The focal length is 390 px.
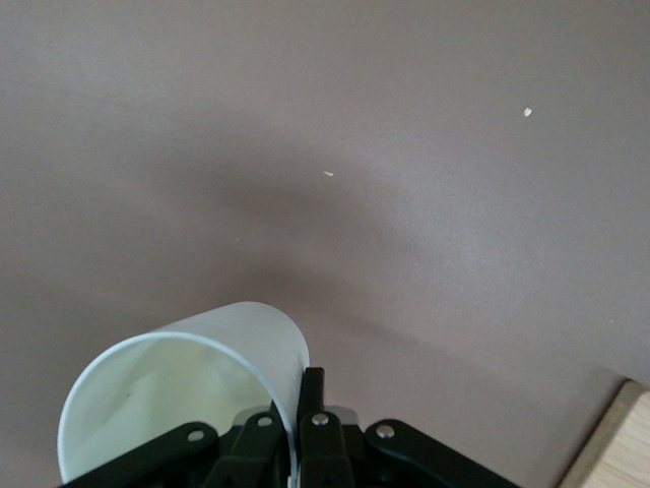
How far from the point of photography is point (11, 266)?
26.9cm

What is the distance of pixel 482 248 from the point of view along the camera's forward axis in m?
0.244

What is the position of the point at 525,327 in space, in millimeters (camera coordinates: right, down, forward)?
(125, 52, 246)

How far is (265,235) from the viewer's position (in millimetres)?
254

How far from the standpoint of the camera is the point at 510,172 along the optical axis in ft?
0.784

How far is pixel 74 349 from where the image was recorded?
0.888 feet

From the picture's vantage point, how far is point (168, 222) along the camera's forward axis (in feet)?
0.848

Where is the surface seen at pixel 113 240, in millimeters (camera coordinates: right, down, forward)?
(-144, -3, 262)

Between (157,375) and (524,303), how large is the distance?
213 mm

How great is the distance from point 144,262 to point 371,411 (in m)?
0.180

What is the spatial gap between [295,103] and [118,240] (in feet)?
0.486

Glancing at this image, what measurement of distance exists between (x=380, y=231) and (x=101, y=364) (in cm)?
16.7

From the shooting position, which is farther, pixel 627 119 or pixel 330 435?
pixel 627 119

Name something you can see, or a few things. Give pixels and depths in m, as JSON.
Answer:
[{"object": "cup", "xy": [183, 397], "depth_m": 0.186}]

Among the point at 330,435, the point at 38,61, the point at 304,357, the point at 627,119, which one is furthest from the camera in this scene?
the point at 38,61

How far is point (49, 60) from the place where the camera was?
0.838 ft

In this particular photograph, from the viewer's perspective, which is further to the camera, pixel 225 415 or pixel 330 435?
pixel 225 415

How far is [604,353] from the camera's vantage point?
244 mm
